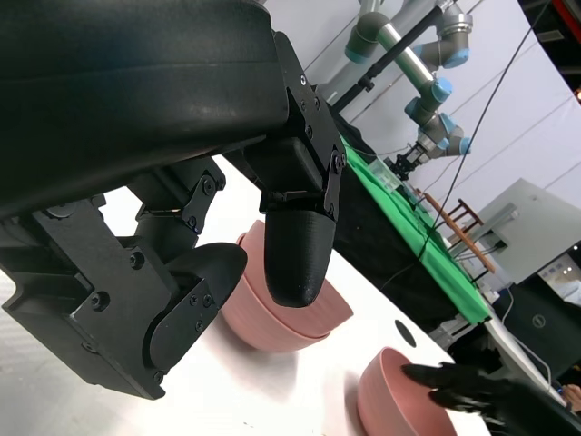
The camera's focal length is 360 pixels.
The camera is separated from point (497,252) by 1.55 meters.
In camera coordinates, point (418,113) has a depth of 1.32 meters.
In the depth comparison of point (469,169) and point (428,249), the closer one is point (428,249).
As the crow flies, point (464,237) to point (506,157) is 1.07 meters.
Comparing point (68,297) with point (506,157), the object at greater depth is point (506,157).
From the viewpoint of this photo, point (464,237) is 1.16 meters away.
